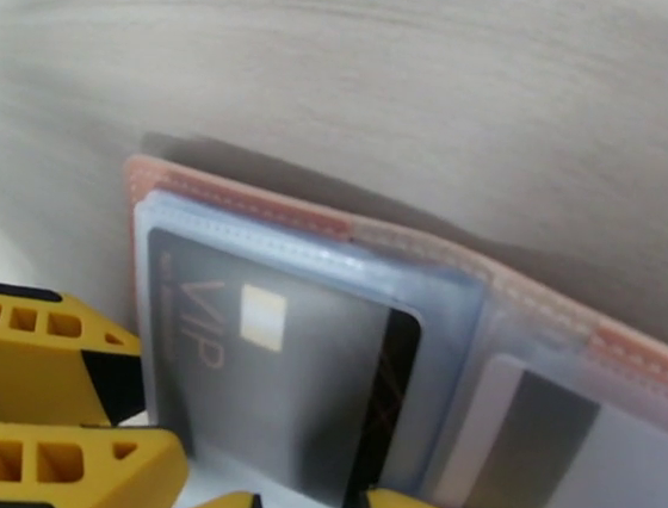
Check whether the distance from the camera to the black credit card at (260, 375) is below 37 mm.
no

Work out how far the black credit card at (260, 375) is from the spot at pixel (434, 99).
around 56 mm

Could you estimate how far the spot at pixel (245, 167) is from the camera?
around 96 mm

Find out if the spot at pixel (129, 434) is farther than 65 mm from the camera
yes

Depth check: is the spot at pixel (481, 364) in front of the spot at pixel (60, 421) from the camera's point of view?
yes

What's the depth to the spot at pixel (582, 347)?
around 68 mm

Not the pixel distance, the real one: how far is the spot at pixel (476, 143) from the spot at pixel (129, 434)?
around 85 mm

